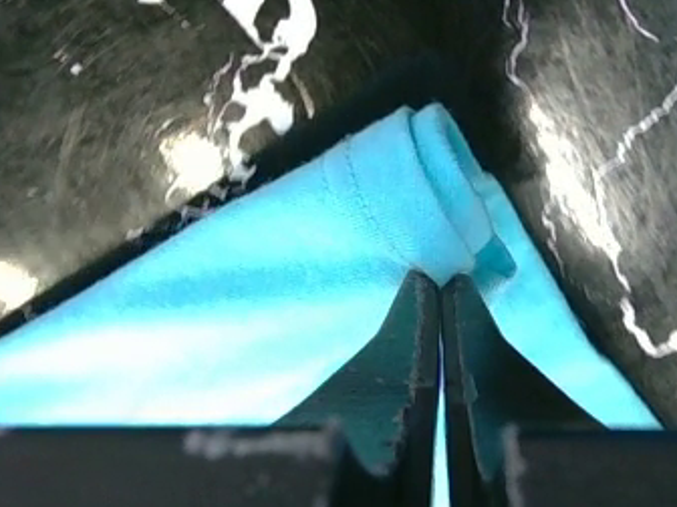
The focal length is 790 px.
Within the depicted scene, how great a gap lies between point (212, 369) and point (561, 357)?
0.260ft

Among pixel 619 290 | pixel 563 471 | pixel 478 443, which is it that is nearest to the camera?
pixel 563 471

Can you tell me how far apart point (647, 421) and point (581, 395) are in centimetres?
2.1

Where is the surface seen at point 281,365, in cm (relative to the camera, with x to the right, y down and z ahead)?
(-1.2, 2.4, 18.0)

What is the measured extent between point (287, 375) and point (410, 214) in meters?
0.050

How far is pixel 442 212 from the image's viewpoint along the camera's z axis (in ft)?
0.503

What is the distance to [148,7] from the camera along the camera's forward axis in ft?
0.512

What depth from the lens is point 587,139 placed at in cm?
15.9

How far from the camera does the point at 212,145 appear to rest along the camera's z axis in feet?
0.553

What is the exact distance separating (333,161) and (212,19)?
0.036m

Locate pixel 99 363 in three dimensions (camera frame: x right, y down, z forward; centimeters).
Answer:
(-5.2, 2.4, 18.7)

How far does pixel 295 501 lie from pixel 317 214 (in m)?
0.128

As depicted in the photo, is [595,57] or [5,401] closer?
[595,57]

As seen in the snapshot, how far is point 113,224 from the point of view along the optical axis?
0.180 meters

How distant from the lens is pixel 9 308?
0.634 ft

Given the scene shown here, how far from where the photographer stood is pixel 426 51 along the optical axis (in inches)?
6.07

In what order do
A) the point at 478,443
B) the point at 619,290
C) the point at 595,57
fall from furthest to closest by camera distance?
the point at 619,290
the point at 595,57
the point at 478,443

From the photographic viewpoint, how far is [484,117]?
6.28 inches

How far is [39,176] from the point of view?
0.578 ft

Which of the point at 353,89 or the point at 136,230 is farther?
the point at 136,230

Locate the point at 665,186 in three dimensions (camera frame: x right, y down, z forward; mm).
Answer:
(71, -14, 163)

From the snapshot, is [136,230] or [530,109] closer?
[530,109]

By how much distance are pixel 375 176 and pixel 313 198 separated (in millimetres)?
14
